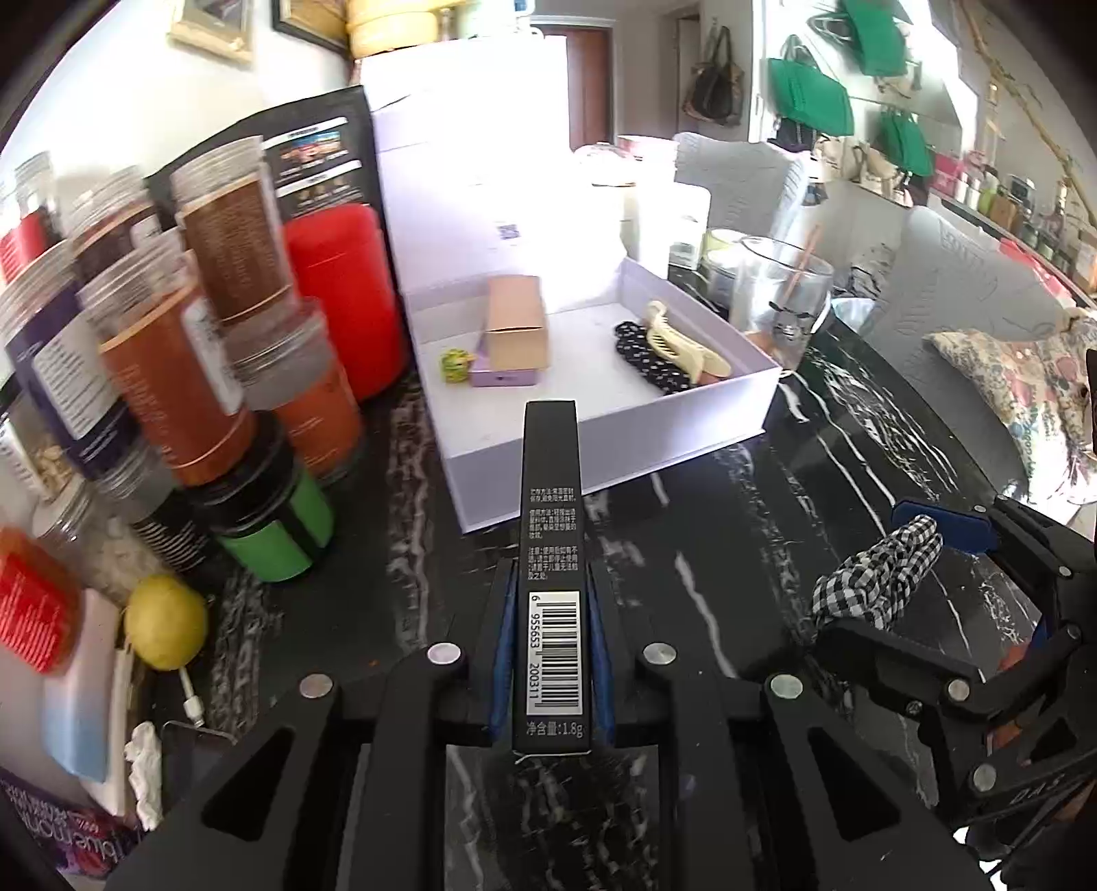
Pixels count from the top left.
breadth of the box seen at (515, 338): 4 cm
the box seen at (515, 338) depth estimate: 29 cm
